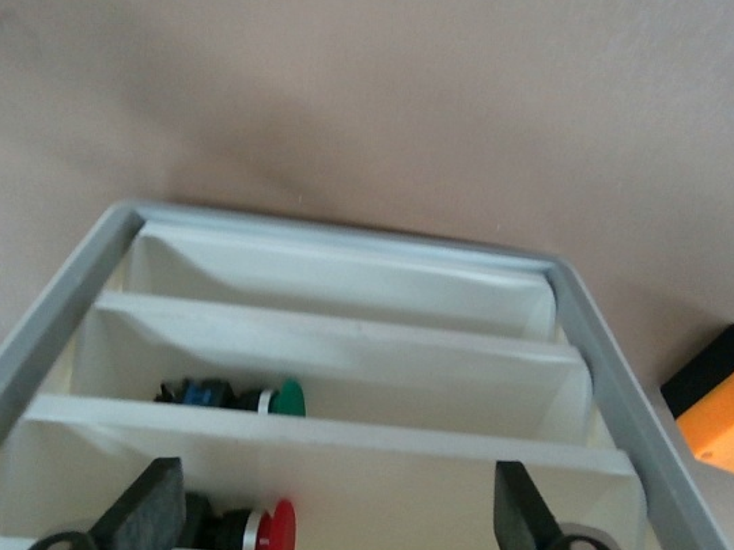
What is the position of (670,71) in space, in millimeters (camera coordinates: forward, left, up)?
(275, -159, 107)

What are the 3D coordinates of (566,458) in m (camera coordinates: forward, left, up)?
(0.219, -0.085, -0.078)

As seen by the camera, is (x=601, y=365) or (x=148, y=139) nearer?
(x=601, y=365)

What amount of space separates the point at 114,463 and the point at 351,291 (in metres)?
0.163

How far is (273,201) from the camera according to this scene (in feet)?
1.083

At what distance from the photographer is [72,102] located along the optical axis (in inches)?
11.84

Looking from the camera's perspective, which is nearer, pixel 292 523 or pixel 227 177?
pixel 292 523

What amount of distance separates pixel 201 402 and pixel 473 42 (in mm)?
238

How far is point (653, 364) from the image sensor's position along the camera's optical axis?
15.39 inches

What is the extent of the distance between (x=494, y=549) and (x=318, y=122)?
241 mm

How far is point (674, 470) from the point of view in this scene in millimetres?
207

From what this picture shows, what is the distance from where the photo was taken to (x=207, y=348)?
282 millimetres

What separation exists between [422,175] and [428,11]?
88mm

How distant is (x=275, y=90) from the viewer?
29.1cm

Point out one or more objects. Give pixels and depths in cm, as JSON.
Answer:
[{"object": "green-capped button", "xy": [277, 401], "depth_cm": 28.3}]

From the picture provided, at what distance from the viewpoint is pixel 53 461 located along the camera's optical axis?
0.712 ft

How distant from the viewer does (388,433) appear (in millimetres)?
224

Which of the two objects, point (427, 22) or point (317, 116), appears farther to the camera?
point (317, 116)
